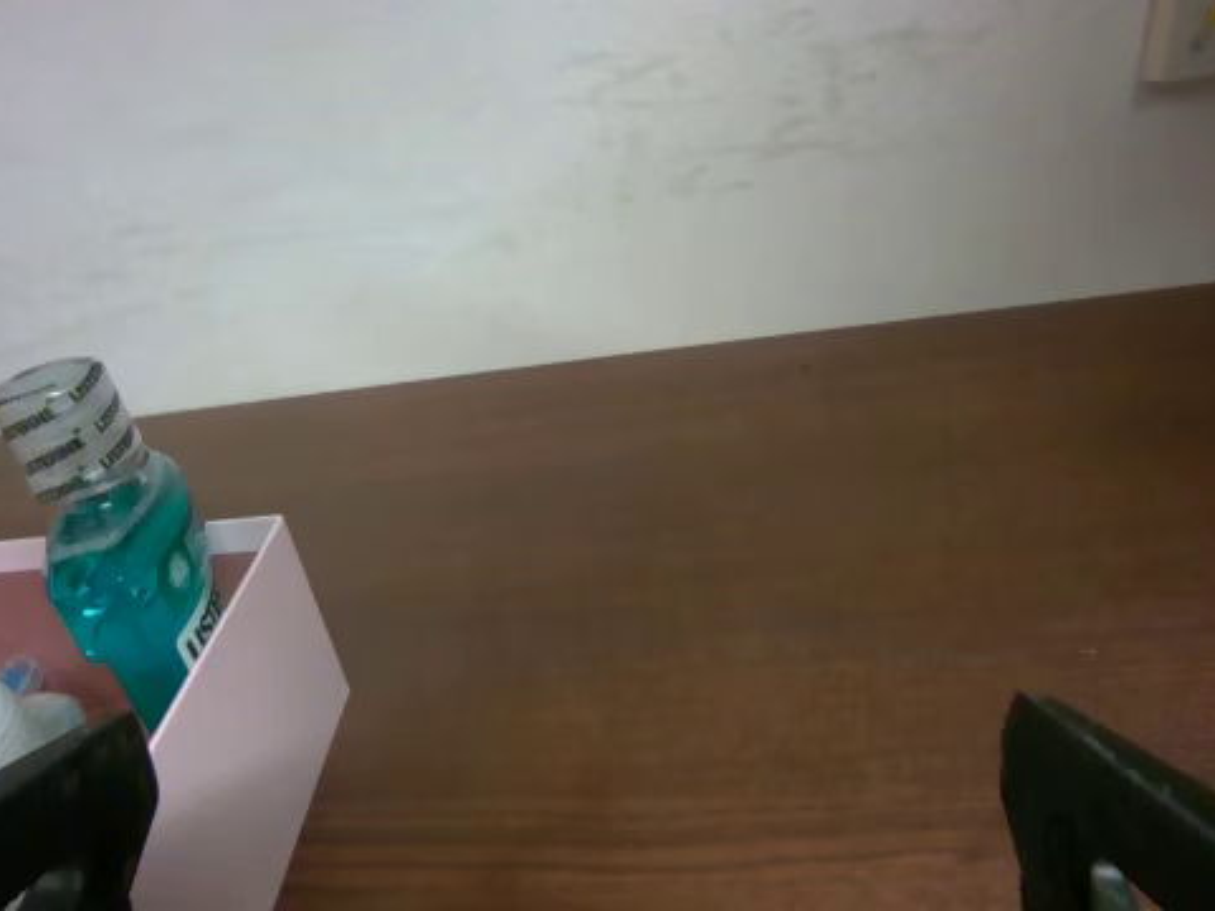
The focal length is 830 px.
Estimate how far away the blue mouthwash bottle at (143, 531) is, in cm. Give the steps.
Physical size ≈ 4.5 cm
Edge pixels: (49, 562), (196, 515)
Size in the image = √((196 − 49)² + (562 − 515)²) = 154 px
Depth = focal length × physical size / size in the image = 830 × 4.5 / 154 = 24.3 cm
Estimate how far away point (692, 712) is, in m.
0.313
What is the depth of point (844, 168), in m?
0.548
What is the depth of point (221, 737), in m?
0.251
